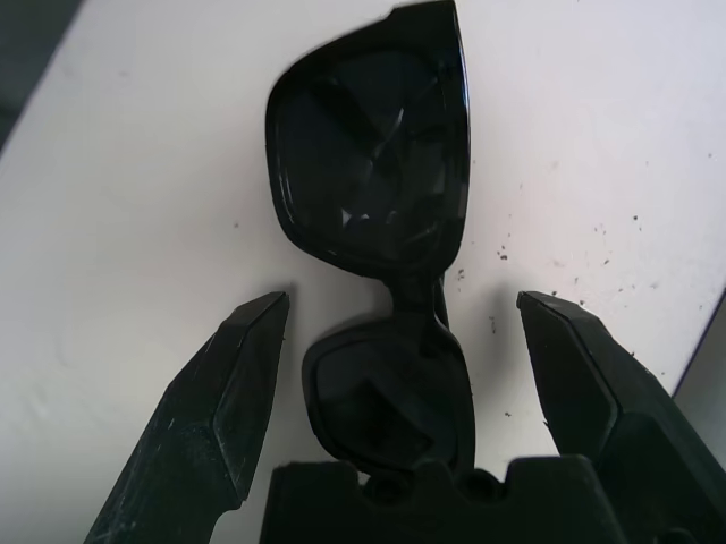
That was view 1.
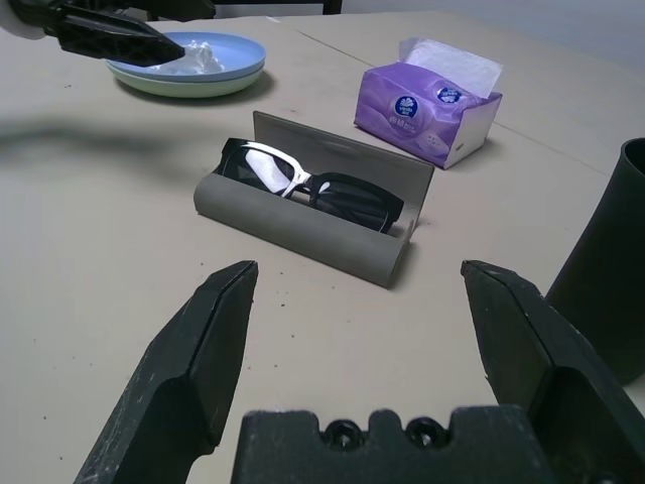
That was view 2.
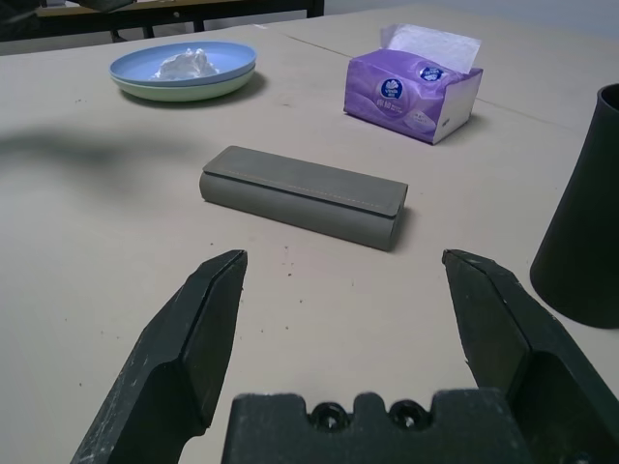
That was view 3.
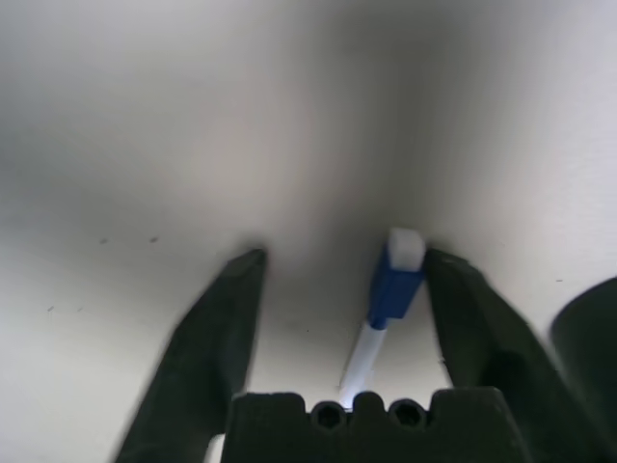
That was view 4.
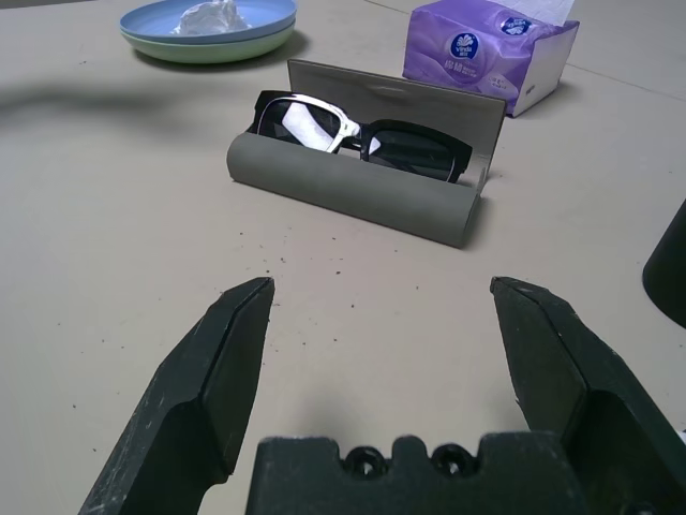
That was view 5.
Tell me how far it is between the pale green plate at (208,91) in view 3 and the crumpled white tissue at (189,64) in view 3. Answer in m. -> About 0.040 meters.
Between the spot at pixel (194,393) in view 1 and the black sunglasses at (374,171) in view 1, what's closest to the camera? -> The spot at pixel (194,393) in view 1.
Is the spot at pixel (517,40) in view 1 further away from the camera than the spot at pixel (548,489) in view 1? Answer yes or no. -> Yes.
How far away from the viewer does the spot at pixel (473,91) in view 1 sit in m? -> About 0.123 meters.
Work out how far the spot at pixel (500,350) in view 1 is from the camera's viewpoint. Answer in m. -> About 0.152 meters.
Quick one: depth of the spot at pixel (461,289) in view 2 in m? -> About 0.261 meters.
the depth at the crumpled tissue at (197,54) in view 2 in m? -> About 0.430 meters.
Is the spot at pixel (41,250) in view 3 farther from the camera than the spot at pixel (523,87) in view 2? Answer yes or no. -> No.
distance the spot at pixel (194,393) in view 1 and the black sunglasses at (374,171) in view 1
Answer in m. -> About 0.067 meters.
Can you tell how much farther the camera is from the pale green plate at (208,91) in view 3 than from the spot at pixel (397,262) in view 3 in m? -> About 0.196 meters.
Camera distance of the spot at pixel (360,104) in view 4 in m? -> About 0.085 meters.
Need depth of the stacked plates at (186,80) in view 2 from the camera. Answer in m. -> About 0.415 meters.
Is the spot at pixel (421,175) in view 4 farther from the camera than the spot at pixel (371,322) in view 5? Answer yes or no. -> No.
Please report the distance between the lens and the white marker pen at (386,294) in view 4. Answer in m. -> About 0.114 meters.
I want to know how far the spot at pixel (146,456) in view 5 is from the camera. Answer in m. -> About 0.065 meters.
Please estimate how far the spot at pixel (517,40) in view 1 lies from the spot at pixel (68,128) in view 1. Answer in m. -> About 0.122 meters.
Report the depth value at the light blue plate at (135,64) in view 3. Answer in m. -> About 0.516 meters.
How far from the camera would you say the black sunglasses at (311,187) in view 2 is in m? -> About 0.281 meters.
